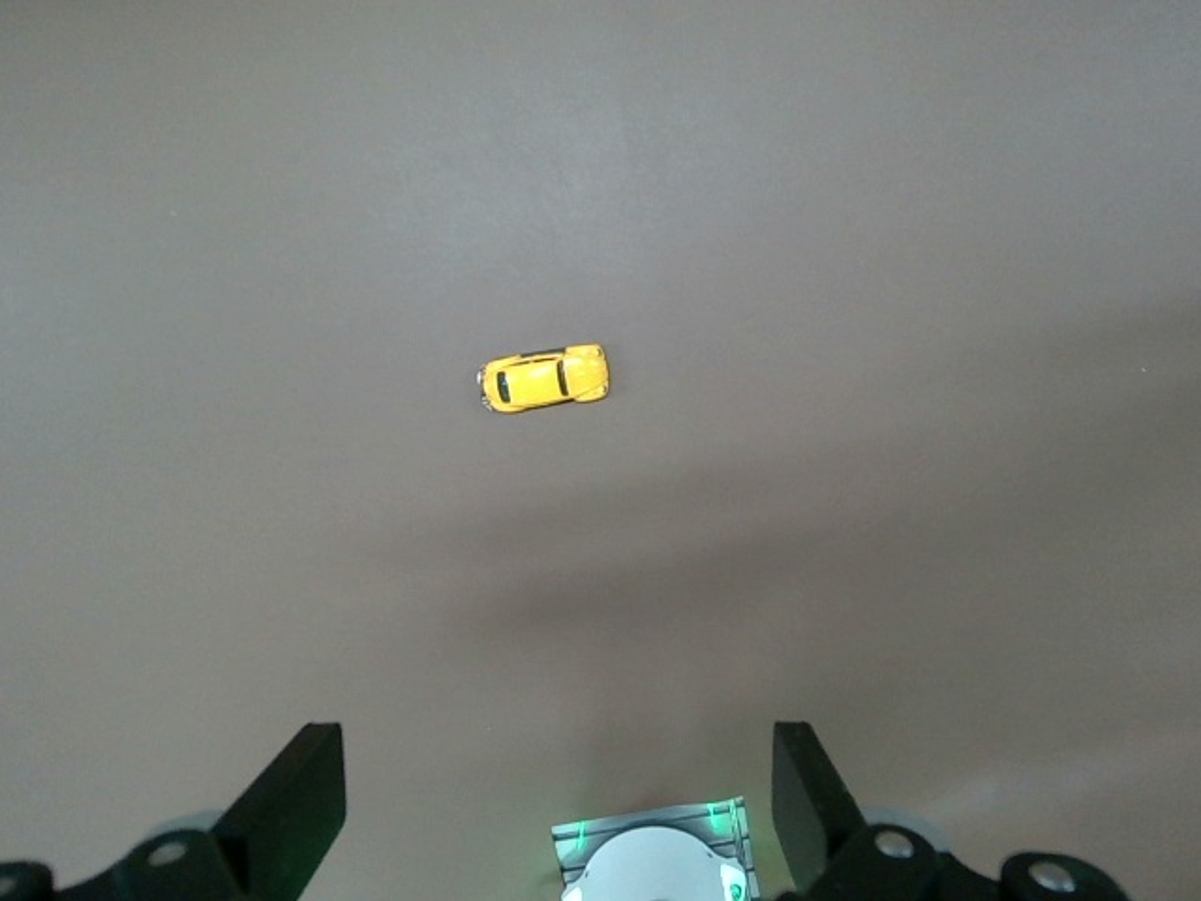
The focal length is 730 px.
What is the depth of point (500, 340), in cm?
62.4
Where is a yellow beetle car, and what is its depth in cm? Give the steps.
Position in the image: (535, 380)
Edges: (480, 388), (606, 370)
Span in pixels = √((606 − 480)² + (388 − 370)²) = 127 px
True span ≈ 10.7 cm
Depth = focal length × true span / span in pixels = 730 × 10.7 / 127 = 61.5 cm
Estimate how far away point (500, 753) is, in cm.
70.8
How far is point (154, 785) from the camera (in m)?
0.713
